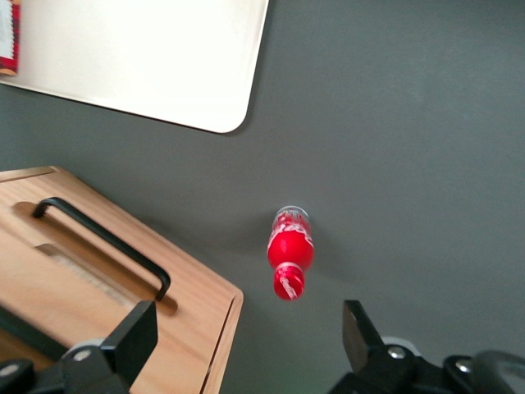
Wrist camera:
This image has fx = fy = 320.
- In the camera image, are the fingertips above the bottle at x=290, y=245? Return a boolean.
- false
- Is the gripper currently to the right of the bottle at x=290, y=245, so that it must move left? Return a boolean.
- false
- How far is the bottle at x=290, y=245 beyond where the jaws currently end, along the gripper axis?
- 0.175 meters
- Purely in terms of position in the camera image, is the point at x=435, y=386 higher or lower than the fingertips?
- lower
